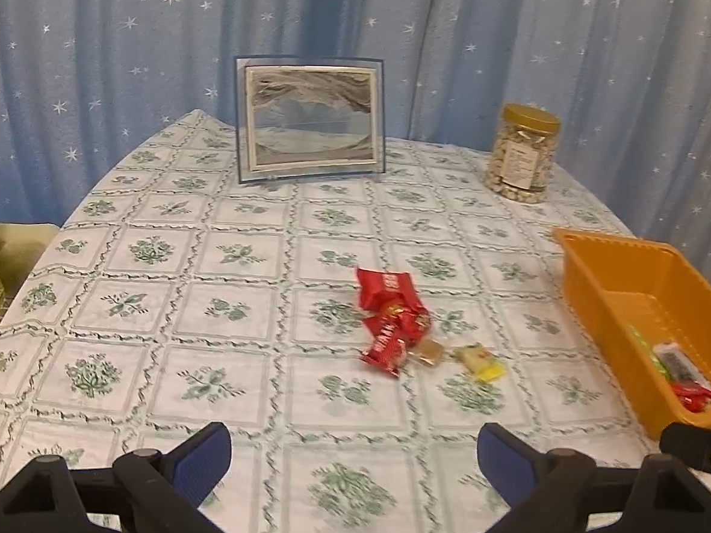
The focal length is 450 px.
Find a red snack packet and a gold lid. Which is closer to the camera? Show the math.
Red snack packet: pixel (388, 350), depth ≈ 35.4 cm
Gold lid: pixel (535, 120), depth ≈ 58.3 cm
Compare the depths: 35.4 < 58.3
Answer: red snack packet
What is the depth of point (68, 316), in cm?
35.6
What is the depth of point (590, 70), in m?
0.81
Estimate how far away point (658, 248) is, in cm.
47.5
